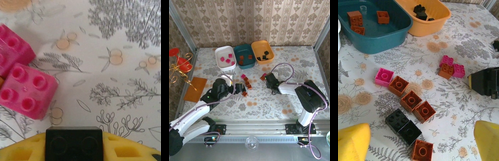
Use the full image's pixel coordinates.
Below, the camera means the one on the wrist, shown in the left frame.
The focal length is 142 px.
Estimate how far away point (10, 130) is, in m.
0.109
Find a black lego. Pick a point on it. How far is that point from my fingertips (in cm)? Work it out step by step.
Where the fingertips would meet: pixel (73, 140), depth ≈ 9.3 cm
Black lego: pixel (73, 144), depth ≈ 7.7 cm
Forward = object depth - fingertip depth = 7.7 - 9.3 = -1.6 cm
Right of the fingertips ≈ 0.0 cm
Down from the fingertips ≈ -0.4 cm
Distance = √(forward² + right² + down²) = √((-1.6)² + 0.0² + (-0.4)²) = 1.6 cm
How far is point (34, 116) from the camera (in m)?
0.093
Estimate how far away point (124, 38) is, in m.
0.124
